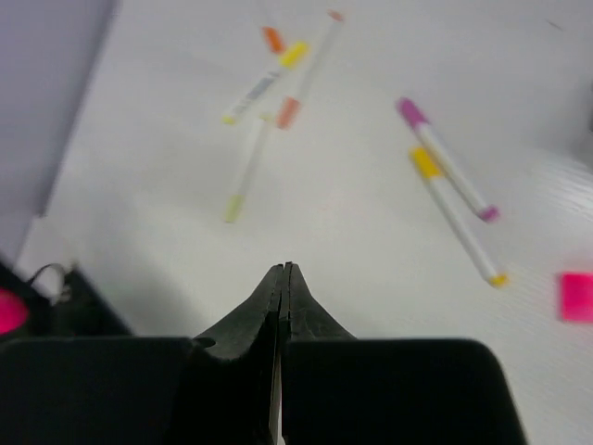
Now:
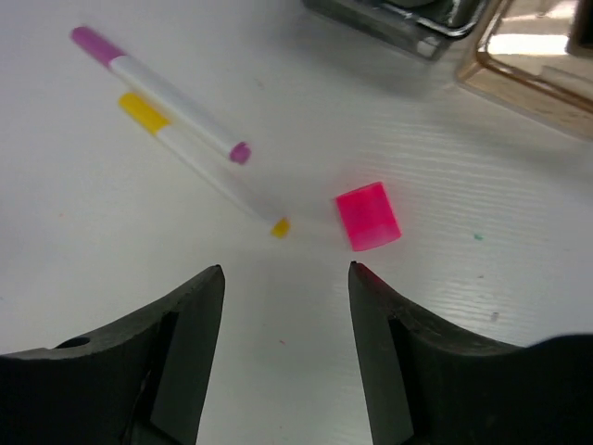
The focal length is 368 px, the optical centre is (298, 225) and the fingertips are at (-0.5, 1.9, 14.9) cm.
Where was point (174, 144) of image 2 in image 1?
[442, 189]
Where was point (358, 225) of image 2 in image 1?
[572, 300]
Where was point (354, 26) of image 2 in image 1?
out of view
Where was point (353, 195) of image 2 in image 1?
[576, 276]
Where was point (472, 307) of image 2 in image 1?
out of view
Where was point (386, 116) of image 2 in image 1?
out of view
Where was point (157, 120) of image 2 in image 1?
[435, 170]
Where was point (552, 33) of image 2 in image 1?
out of view
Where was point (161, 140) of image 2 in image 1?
[432, 184]
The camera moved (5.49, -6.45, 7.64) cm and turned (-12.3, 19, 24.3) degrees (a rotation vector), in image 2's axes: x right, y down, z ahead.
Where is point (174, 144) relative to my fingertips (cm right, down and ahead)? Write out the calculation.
Match in image 1: (442, 189)
Lens distortion: small
With the camera's turn undone = (442, 189) rotated by (12.3, -19, -24.3) degrees = (277, 81)
Disparity in x = 277 − 174 = 103 px
Pixels from centre = 277 − 298 = -21 px
Depth = (focal length × move right − pixels from centre × move ahead) / disparity = (368 × 5.49 − (-21) × 7.64) / 103 = (2020.32 − (-160.44)) / 103 = 2180.76 / 103 = 21.2 cm
Right of the camera = (x − centre x) × depth / focal length = (174 − 298) × 21.2 / 368 = -7.1 cm
Down from the camera = (y − centre y) × depth / focal length = (144 − 225) × 21.2 / 368 = -4.7 cm
From the fingertips = (right, down, depth) − fingertips = (-7.1, -4.7, 21.2) − (-0.5, 1.9, 14.9) = (-6.6, -6.6, 6.3) cm
Would the fingertips close on that exact spot? no
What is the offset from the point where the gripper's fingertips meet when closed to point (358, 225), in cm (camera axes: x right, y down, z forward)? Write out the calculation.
Match in image 1: (572, 300)
Lens distortion: small
With the camera's turn undone = (572, 300) rotated by (12.3, -19, -24.3) degrees = (409, 139)
Disparity in y = 139 − 225 = -86 px
Pixels from centre = 139 − 225 = -86 px
Depth = (focal length × move down − pixels from centre × move ahead) / disparity = (368 × (-6.45) − (-86) × 7.64) / (-86) = (-2373.6 − (-657.04)) / (-86) = -1716.56 / (-86) = 20.0 cm
Right of the camera = (x − centre x) × depth / focal length = (358 − 298) × 20.0 / 368 = 3.3 cm
Down from the camera = (y − centre y) × depth / focal length = (225 − 225) × 20.0 / 368 = 0.0 cm
From the fingertips = (right, down, depth) − fingertips = (3.3, 0.0, 20.0) − (-0.5, 1.9, 14.9) = (3.8, -1.9, 5.1) cm
Would the fingertips close on that exact spot? no
